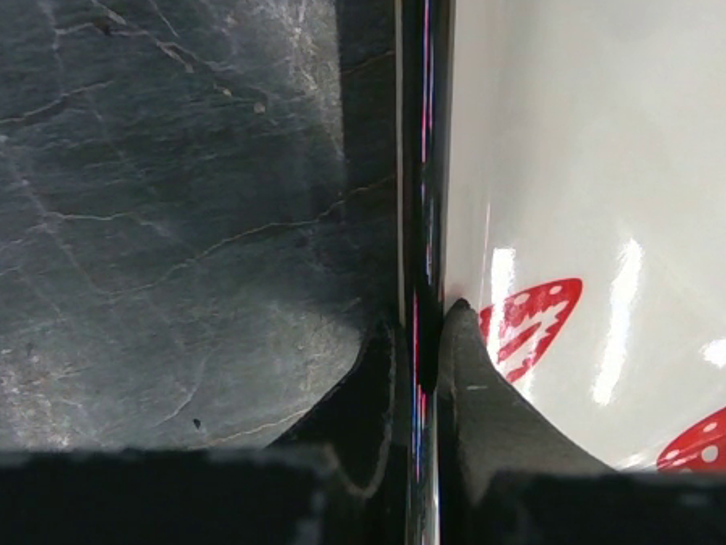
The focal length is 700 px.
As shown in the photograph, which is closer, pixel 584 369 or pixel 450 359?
pixel 450 359

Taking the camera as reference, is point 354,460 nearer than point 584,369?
Yes

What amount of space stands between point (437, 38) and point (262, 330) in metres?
0.065

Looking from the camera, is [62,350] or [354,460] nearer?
[354,460]

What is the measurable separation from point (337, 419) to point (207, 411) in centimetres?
6.5

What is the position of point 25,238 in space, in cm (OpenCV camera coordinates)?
(-5.2, -0.5, 11.3)

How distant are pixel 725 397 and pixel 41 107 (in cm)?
21.9

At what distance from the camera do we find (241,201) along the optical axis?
0.400 feet

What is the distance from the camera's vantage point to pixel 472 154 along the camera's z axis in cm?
13.1

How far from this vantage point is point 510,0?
11.5 cm

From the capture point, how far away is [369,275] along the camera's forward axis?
142 millimetres

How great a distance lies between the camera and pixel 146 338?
5.21 inches

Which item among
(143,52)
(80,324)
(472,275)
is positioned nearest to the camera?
(143,52)

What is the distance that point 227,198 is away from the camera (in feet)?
0.396

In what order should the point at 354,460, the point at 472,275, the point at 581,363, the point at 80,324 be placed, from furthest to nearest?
the point at 581,363
the point at 472,275
the point at 80,324
the point at 354,460

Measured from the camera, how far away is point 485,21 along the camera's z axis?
0.116 metres

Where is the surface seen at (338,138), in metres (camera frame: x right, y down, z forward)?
(-0.004, -0.023, 0.121)

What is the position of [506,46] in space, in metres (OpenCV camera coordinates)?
(0.025, -0.040, 0.120)

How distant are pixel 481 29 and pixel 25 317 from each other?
9.0 centimetres

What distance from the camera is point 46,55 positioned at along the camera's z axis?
98 millimetres

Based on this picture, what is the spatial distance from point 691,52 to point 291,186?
85 mm

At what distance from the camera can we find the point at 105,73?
10.2cm

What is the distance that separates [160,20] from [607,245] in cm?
10.9
